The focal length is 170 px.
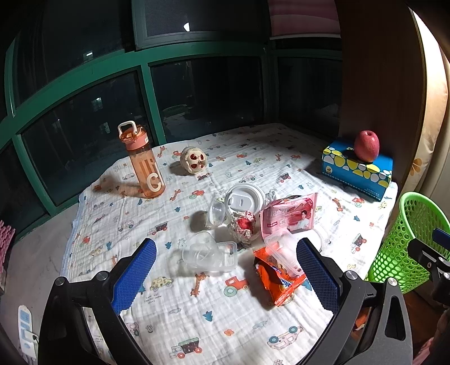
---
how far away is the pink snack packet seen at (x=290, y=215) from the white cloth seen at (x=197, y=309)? Approximately 240mm.
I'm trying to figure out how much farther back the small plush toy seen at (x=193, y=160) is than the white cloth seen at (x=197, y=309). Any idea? Approximately 297mm.
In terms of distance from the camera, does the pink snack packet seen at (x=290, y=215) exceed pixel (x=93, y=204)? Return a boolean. False
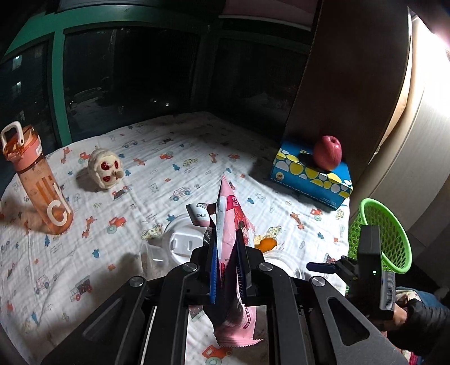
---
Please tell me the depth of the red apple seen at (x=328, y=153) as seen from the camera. Approximately 353mm.
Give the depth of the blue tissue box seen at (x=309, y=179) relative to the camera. Approximately 396mm.
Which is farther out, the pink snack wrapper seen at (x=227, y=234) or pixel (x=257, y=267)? The pink snack wrapper seen at (x=227, y=234).
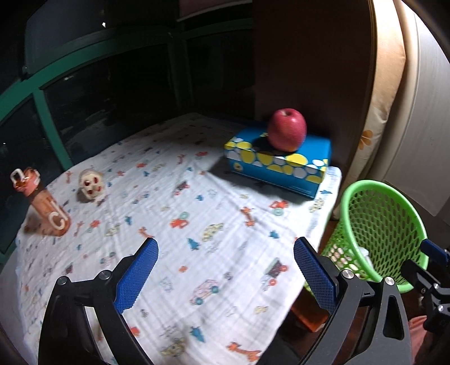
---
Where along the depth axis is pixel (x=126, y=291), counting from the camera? Approximately 65mm.
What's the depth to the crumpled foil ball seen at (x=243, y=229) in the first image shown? Approximately 312mm.
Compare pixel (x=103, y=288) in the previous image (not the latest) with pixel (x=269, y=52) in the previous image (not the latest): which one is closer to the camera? Pixel (x=103, y=288) in the previous image (not the latest).
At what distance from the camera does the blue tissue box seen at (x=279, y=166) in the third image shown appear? Approximately 334mm.
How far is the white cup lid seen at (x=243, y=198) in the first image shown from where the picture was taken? Approximately 370mm.
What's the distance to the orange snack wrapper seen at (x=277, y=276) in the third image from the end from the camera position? Approximately 234mm.
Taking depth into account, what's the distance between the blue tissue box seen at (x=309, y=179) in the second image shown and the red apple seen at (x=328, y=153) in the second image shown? Approximately 83mm.
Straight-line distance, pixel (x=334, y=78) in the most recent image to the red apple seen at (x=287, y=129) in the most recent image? Approximately 195mm.
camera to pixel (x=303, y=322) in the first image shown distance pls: Approximately 187mm.
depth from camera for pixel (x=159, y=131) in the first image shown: Approximately 641mm.
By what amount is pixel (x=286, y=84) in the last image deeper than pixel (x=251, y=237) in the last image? Approximately 58mm.
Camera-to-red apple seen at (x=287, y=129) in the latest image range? Approximately 294mm.
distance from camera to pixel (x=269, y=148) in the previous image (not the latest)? Approximately 609mm.
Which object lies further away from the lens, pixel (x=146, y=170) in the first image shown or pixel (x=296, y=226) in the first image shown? Pixel (x=146, y=170) in the first image shown.
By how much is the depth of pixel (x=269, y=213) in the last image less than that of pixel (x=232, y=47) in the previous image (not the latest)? 236mm.
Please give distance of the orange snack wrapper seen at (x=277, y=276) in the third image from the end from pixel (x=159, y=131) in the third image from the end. Approximately 651mm.
